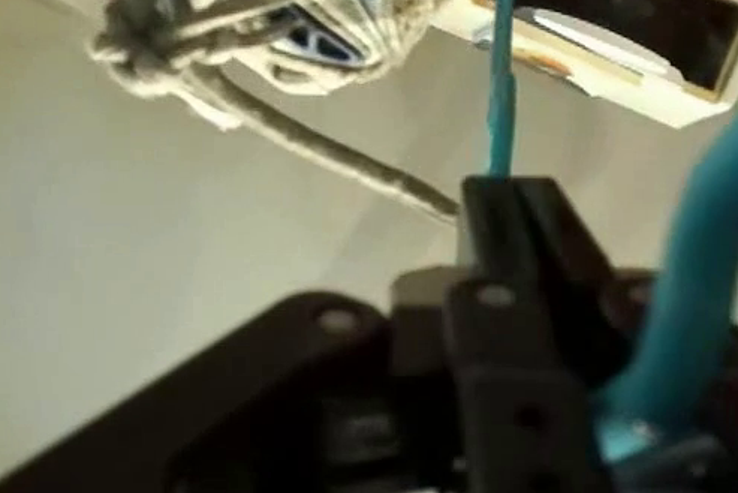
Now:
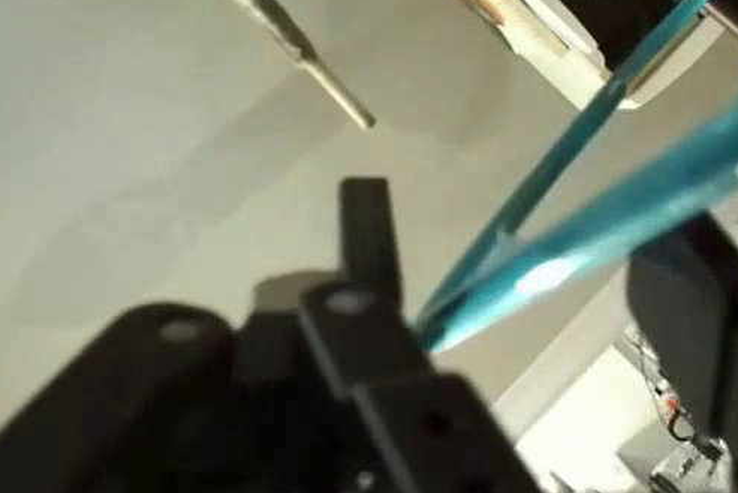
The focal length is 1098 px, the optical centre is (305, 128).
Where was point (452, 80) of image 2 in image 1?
[534, 137]
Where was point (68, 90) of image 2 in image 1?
[176, 272]
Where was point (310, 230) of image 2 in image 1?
hidden
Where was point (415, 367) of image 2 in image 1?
on the gripper
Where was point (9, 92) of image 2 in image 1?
[122, 292]
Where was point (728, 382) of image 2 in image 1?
on the gripper
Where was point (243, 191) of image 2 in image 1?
hidden
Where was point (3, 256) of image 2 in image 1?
hidden
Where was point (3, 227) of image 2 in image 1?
hidden
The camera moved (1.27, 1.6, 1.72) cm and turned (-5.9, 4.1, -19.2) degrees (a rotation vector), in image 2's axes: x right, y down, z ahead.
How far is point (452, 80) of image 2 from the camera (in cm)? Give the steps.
In image 1: (534, 137)
Lens distortion: small
Corrected for the turn = (534, 137) rotated by (5.9, -4.1, 19.2) degrees = (458, 87)
Disparity in y = 87 - 80 = 7 px, too small to triangulate
Estimated depth: about 229.4 cm
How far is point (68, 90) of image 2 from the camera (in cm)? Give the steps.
In image 1: (176, 272)
Lens distortion: small
Corrected for the turn = (176, 272) rotated by (5.9, -4.1, 19.2) degrees = (76, 98)
Disparity in x = 76 - 68 = 8 px, too small to triangulate
Estimated depth: about 233.9 cm
